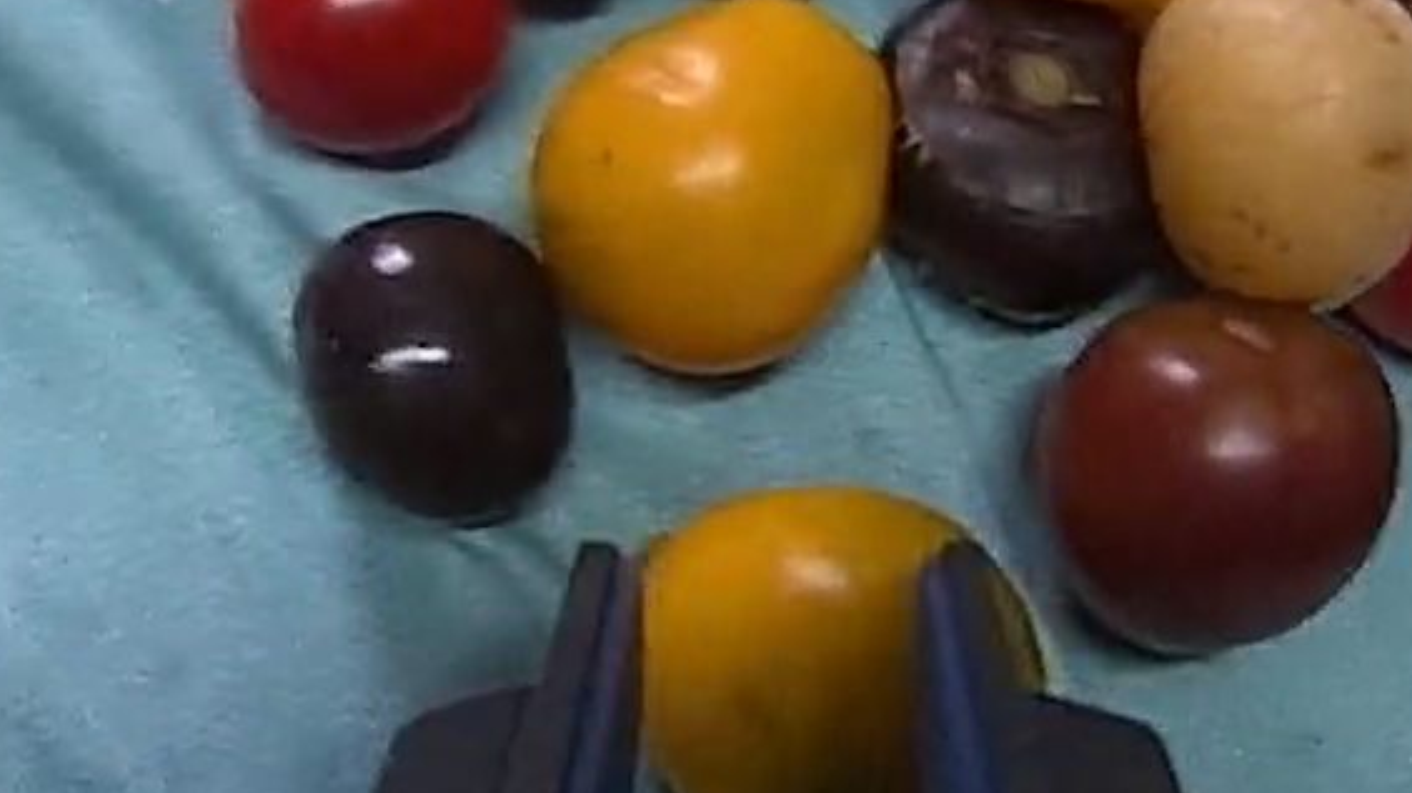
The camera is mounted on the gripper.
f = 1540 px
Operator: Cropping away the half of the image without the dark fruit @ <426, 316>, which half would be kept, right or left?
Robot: left
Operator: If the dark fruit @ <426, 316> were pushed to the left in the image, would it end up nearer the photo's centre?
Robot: no
